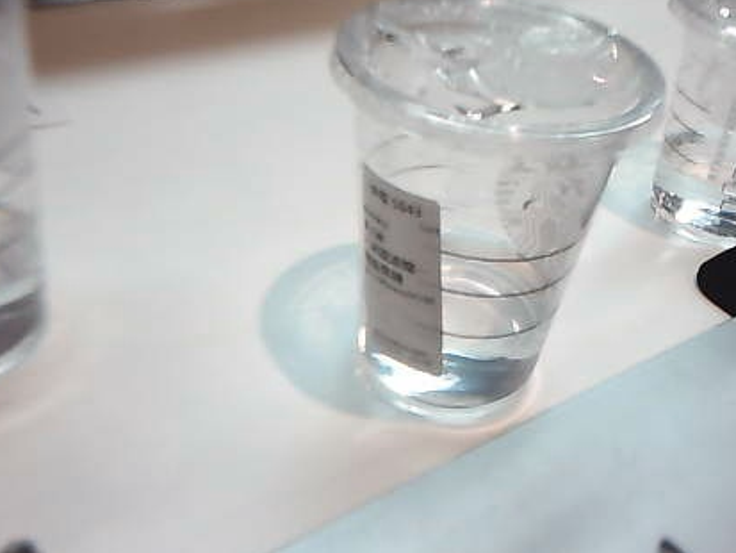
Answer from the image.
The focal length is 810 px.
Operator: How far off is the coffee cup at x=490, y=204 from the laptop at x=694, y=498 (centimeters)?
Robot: 10.7
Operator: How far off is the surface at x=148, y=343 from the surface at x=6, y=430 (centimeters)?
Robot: 5.5
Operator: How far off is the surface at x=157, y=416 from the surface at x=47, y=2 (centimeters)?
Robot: 38.2
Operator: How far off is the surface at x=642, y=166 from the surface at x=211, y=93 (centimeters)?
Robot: 24.8
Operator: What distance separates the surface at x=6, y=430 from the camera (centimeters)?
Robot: 26.7
